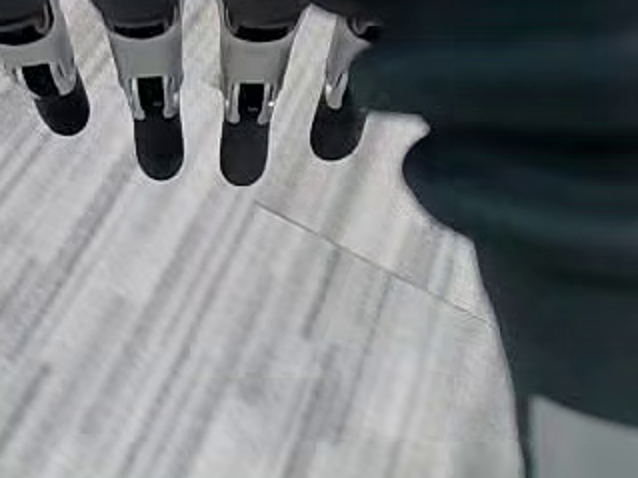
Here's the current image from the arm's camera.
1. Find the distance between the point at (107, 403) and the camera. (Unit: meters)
0.551 meters
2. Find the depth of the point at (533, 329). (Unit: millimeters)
77 millimeters
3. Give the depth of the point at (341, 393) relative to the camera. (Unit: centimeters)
64.1 centimeters
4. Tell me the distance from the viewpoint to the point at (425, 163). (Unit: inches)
2.9 inches
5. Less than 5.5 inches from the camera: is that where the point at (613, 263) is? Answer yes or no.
Yes
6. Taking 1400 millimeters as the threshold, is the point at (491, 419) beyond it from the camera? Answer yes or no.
No
